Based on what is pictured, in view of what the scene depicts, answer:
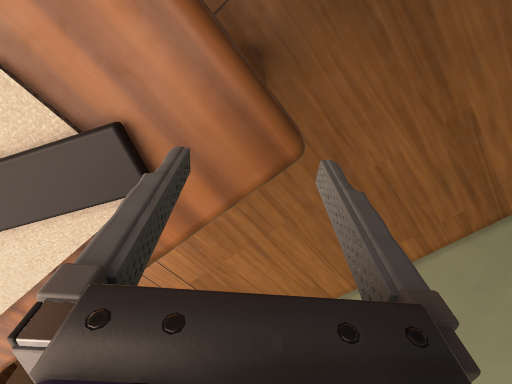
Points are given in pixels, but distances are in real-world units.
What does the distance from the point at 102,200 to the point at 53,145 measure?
0.054m

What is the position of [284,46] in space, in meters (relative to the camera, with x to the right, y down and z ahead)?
(0.095, -0.487, 0.879)

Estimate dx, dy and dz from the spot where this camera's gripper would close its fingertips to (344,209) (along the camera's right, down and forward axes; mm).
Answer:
(41, 25, -47)

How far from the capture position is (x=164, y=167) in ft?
0.439

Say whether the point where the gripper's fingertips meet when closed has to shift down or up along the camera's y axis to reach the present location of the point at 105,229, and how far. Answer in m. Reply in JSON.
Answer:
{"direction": "down", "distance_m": 0.030}

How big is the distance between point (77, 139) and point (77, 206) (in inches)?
2.50

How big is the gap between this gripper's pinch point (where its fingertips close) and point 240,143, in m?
0.053

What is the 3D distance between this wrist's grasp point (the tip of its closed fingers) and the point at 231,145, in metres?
0.055

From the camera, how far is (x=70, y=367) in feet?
0.150

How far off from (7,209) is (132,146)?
13.0 centimetres

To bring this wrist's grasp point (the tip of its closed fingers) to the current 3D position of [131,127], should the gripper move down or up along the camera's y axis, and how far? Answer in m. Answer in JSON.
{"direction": "up", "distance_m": 0.034}

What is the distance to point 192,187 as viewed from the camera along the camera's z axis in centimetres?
23.4

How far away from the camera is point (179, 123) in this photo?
0.671ft

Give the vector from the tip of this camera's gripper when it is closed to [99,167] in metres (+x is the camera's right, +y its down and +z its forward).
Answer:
(-0.123, -0.003, 0.041)

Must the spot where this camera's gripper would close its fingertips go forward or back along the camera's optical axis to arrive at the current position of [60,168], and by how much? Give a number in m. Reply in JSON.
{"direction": "forward", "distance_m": 0.041}

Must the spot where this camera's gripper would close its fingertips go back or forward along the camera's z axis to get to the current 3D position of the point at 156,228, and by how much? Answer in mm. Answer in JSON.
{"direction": "back", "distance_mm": 61}

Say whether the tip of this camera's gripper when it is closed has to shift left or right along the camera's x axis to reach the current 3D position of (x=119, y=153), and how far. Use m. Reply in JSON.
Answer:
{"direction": "left", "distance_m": 0.104}

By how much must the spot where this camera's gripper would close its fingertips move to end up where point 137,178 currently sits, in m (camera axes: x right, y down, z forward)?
(-0.095, 0.006, 0.046)

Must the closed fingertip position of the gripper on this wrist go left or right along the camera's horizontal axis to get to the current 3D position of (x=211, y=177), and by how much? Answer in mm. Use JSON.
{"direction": "left", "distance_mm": 38}

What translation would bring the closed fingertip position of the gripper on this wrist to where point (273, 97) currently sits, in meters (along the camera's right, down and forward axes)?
(0.015, -0.059, 0.044)
